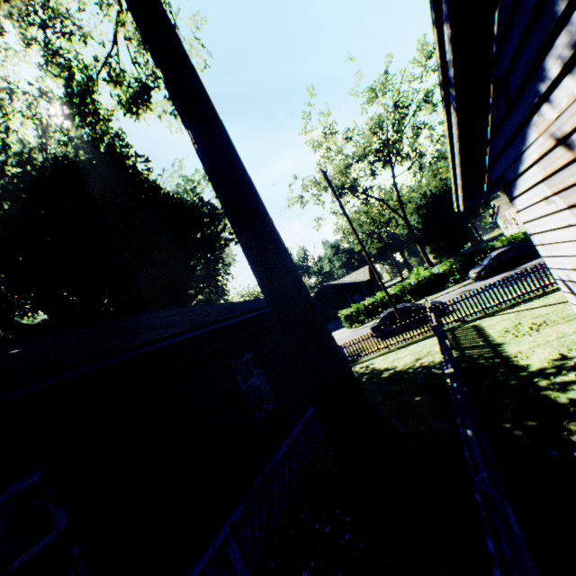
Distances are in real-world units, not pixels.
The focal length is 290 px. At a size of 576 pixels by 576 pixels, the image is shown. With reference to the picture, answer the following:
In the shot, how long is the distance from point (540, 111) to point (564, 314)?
9.78m

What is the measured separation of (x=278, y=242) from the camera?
5.13 meters

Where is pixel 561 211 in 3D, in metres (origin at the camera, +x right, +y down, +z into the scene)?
(3.67, -1.03, 3.87)

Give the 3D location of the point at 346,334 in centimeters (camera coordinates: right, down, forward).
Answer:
(619, 494, 3072)

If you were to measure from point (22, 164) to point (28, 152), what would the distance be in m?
4.05

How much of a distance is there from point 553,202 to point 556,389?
4580 mm

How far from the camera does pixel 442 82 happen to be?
12.0 ft

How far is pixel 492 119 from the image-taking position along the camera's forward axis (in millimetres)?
4340

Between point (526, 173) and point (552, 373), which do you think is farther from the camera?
point (552, 373)

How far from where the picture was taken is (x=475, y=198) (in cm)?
643

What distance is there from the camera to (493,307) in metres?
14.3

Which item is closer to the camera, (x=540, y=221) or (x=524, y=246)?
(x=540, y=221)

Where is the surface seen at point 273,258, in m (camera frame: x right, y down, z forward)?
(-0.26, -0.51, 4.97)

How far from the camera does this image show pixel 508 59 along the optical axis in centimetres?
329

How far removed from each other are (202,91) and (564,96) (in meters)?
5.20

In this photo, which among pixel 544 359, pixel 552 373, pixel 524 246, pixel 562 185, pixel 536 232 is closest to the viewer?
pixel 562 185

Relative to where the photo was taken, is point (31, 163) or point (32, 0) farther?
point (31, 163)

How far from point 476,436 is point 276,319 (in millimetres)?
3951

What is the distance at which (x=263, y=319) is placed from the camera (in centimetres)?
947

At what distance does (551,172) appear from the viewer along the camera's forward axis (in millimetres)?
3635

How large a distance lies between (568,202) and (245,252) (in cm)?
457

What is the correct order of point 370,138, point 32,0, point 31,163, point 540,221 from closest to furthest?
point 540,221, point 32,0, point 31,163, point 370,138

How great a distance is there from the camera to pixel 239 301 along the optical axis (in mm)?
10586
